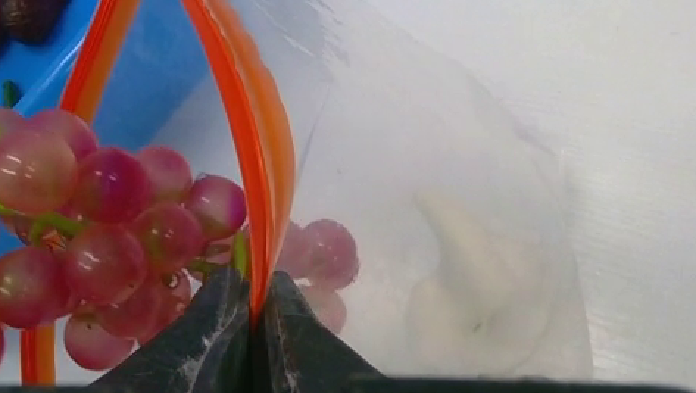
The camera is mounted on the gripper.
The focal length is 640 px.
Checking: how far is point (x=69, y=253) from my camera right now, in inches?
The camera is 5.7 in from point (x=69, y=253).
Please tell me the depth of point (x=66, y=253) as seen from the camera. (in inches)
Point (x=66, y=253) sits about 5.7 in away.
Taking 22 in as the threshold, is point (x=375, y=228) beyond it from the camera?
no
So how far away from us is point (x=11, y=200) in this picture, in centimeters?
Somewhere near 13.7 cm.
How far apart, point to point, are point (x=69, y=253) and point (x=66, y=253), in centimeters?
Around 0.1 cm.
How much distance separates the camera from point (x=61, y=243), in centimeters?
About 14.8 cm from the camera.
